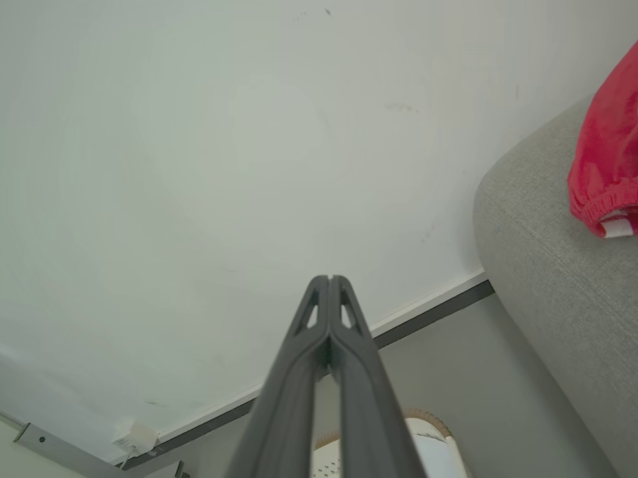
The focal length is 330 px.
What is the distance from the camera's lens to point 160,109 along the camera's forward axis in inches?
20.58

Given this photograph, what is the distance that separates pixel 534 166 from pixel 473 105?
0.216 metres

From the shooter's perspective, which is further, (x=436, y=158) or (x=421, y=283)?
(x=421, y=283)

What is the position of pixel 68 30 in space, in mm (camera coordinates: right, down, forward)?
(-358, -297, 472)

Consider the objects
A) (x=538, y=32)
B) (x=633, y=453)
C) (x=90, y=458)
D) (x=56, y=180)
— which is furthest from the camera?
(x=90, y=458)

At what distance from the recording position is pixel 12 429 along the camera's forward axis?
68.9cm

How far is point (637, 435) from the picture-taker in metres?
0.186

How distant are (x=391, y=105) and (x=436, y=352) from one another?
1.606 ft

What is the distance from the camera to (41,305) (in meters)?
0.705

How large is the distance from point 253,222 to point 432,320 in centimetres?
45.1

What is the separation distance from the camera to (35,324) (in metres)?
0.731

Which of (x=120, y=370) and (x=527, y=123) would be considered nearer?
(x=527, y=123)

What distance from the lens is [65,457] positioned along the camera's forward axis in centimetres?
71.9

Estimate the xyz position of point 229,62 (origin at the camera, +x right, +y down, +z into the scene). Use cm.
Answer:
(-13.3, -25.8, 49.2)

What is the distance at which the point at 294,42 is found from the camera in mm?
480

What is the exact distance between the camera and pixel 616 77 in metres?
0.262

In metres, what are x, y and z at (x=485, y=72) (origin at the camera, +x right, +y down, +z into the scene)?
(0.249, -0.253, 0.494)

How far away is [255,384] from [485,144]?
2.494ft

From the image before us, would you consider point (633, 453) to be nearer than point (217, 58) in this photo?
Yes

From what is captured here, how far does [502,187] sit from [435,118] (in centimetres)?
20.1

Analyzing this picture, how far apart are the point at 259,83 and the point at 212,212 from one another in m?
0.236

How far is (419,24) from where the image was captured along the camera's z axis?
18.42 inches

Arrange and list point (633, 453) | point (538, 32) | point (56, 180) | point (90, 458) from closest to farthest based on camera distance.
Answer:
point (633, 453)
point (538, 32)
point (56, 180)
point (90, 458)
